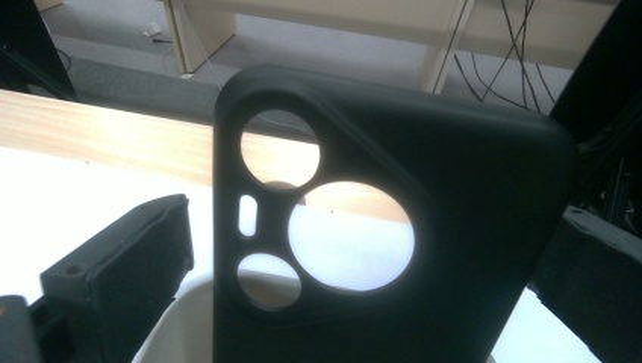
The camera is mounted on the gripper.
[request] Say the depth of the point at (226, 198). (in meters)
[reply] About 0.073 meters.
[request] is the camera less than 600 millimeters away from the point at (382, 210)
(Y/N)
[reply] Y.
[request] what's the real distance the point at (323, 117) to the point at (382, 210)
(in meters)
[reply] About 0.210 meters.
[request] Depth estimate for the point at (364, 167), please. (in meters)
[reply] About 0.069 meters.
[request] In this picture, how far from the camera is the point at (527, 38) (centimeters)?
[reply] About 119.8 centimeters.
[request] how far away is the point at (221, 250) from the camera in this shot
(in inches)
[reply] About 3.0 inches.
